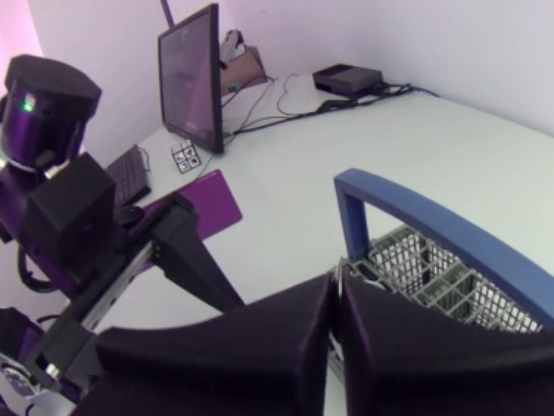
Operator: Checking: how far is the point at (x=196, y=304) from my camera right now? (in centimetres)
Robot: 46.6 centimetres
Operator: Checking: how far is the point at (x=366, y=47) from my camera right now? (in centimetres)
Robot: 96.1 centimetres
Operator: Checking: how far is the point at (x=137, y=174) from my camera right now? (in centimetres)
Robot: 91.2 centimetres
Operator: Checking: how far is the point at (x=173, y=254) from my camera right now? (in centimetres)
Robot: 20.6 centimetres
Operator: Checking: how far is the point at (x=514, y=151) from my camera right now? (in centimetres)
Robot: 48.7 centimetres
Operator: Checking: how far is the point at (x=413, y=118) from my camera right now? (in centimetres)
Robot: 70.1 centimetres
